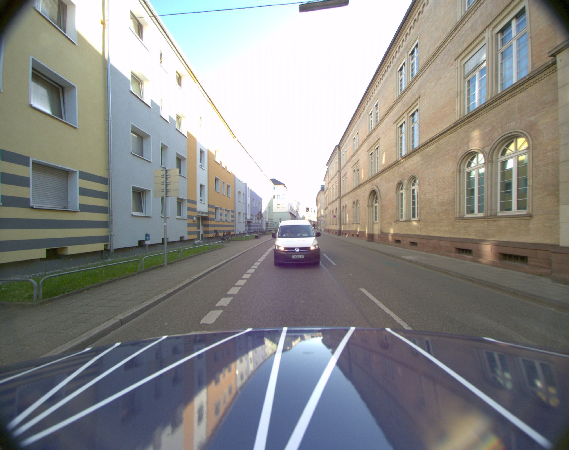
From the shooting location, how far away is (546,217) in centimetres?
561

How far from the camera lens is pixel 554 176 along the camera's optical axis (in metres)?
5.44

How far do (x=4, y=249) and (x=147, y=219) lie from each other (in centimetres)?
506

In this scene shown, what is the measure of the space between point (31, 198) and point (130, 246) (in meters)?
3.66

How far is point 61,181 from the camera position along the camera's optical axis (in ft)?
21.2

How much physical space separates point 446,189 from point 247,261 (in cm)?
995

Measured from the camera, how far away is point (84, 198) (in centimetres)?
690

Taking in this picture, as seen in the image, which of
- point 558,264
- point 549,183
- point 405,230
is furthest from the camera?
point 405,230

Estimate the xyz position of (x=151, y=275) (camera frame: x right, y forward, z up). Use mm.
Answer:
(-4334, 6465, -1563)

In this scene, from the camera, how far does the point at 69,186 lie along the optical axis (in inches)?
258

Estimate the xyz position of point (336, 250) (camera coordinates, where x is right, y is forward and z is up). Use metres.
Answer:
(3.49, 13.60, -1.56)

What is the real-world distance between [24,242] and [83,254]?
1.62 meters

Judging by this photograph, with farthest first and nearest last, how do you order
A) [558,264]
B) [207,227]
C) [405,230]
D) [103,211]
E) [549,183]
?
[207,227]
[405,230]
[103,211]
[549,183]
[558,264]

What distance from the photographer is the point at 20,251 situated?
17.2 ft

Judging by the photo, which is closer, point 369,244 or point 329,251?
point 329,251

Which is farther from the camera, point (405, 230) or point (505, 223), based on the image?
point (405, 230)

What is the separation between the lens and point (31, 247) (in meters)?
5.45

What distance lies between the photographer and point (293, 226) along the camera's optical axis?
8.67m

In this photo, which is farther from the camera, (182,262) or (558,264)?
(182,262)

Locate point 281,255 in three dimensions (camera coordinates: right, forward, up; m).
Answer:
(-0.17, 7.26, -1.02)

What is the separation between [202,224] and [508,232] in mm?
17599

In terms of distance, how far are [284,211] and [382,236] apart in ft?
167

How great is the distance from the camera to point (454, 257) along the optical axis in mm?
8732
